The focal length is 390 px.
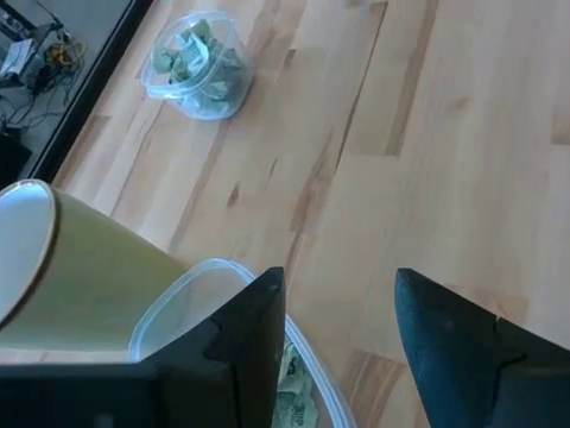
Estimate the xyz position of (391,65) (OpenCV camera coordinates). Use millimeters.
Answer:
(82, -114, 294)

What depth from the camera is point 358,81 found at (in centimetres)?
30.3

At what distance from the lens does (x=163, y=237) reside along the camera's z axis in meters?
0.335

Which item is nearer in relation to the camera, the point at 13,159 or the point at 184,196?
the point at 184,196

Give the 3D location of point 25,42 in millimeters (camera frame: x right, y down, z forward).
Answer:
(-1907, -1264, 2927)

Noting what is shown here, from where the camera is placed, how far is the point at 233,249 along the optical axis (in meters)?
0.293

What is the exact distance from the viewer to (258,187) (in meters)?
0.307

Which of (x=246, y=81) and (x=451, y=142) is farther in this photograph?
(x=246, y=81)

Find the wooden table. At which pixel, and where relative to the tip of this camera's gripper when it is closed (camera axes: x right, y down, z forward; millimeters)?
(493, 156), offset (110, -55, 118)

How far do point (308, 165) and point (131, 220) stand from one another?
18.1cm

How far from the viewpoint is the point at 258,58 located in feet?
1.231

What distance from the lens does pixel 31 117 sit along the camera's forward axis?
268.5 cm

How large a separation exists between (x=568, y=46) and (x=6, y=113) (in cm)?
347.9

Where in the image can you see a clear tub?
(190, 314)

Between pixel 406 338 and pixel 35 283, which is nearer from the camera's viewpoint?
pixel 406 338

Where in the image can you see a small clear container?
[197,64]

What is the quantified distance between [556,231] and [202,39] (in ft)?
0.989

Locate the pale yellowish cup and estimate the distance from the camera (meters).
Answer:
(24,285), 0.191 meters

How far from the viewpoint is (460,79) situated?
26.0cm

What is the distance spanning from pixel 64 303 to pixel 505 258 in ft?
0.777

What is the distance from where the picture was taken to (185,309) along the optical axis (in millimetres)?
287
